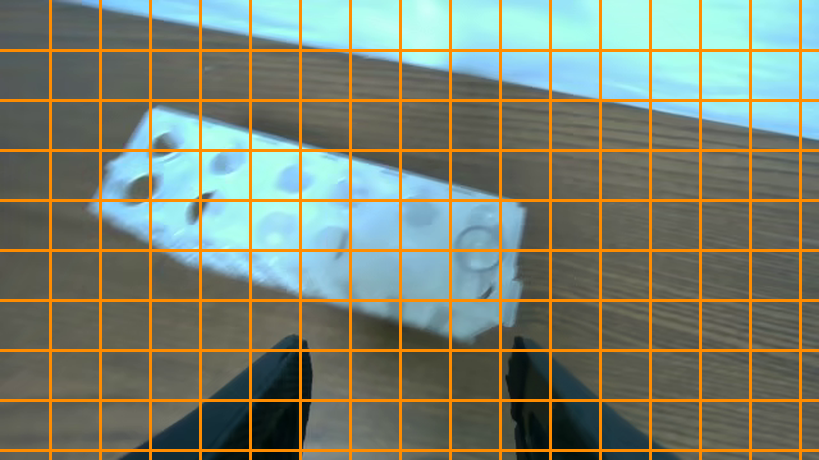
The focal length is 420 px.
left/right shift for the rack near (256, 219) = left by 7.3 cm
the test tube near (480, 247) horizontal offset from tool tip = right by 2.5 cm
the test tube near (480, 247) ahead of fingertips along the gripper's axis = 8.4 cm
